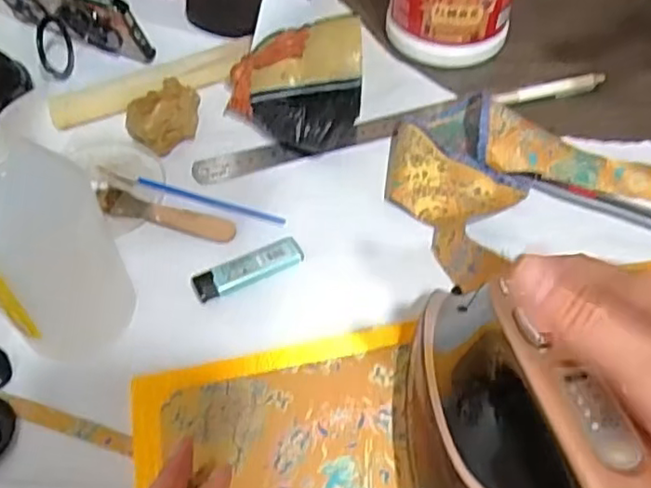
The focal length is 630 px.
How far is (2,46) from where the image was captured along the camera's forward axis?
1.955 ft

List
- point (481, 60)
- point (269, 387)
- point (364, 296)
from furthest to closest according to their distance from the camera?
point (481, 60), point (364, 296), point (269, 387)

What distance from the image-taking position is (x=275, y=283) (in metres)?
0.451

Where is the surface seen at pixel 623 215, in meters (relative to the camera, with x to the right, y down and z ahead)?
(0.226, -0.022, 0.482)

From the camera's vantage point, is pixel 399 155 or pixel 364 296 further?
pixel 399 155

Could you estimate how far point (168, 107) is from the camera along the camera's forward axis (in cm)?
51.2

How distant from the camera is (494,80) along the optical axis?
23.45 inches

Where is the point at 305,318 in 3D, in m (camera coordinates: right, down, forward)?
(-0.014, 0.051, 0.436)

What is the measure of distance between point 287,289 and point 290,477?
0.131 meters

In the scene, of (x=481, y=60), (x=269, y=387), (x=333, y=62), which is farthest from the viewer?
(x=481, y=60)

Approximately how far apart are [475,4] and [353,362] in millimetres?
336

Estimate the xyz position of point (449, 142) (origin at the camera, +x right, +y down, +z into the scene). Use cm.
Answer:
(10.5, -8.6, 53.9)

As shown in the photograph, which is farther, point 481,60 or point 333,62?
point 481,60

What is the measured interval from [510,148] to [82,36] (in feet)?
1.347

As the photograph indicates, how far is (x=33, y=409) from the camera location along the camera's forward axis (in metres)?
0.395

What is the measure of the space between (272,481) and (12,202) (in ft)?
0.693

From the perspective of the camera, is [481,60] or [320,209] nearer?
[320,209]

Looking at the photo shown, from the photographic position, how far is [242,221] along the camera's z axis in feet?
1.585

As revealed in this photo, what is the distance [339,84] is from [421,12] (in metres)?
0.129

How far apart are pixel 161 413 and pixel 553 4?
553 millimetres

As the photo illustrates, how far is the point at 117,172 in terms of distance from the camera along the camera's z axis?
51.8 centimetres

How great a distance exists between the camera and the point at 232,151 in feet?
1.803

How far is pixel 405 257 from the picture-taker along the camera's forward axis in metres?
0.461
